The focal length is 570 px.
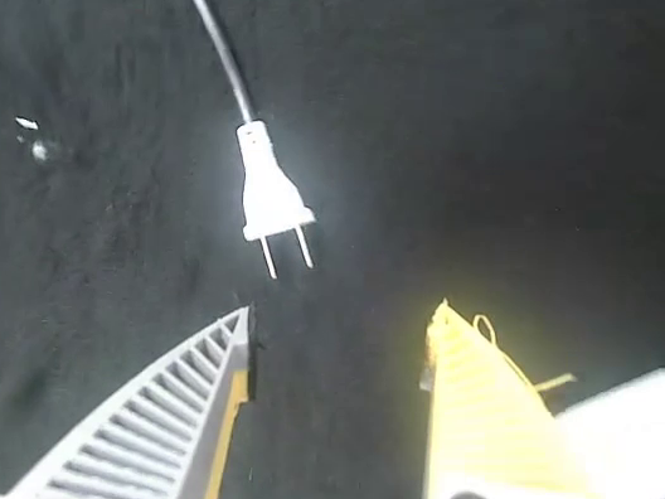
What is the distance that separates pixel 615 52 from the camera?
0.19 meters

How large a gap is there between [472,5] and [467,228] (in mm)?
75

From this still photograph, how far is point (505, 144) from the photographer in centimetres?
19.5

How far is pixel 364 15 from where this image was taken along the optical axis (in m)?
0.20

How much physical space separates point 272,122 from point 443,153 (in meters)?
0.06

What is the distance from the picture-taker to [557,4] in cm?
19.2

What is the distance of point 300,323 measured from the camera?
0.20 m

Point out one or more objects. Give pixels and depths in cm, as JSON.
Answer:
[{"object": "loose plug", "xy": [270, 200], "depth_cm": 19.3}]

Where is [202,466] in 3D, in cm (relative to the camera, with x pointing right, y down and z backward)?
(-2.0, 3.4, -9.0)

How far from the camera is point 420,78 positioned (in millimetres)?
196

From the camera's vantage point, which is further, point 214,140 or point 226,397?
point 214,140

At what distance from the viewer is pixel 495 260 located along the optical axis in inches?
7.76

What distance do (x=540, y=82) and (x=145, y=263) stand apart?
0.491 ft

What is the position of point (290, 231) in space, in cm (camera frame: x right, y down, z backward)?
(-1.5, -0.6, -20.0)

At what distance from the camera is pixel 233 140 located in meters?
0.20

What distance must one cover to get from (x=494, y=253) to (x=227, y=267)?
0.09m

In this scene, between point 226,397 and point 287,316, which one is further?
point 287,316
